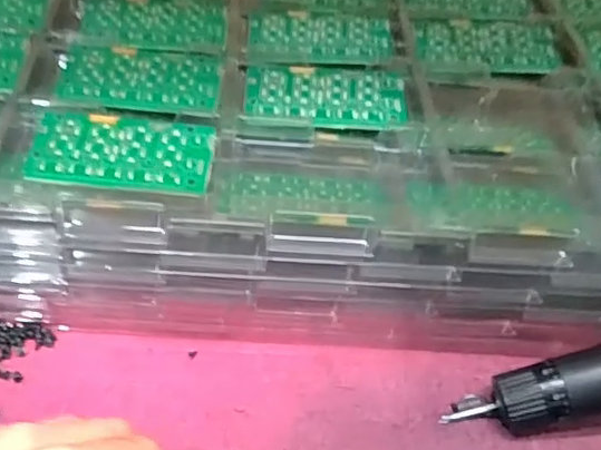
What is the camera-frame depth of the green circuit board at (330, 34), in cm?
41.9
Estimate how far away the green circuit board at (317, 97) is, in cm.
37.5
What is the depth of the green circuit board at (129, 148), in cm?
32.9
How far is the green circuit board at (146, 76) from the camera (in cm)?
37.2
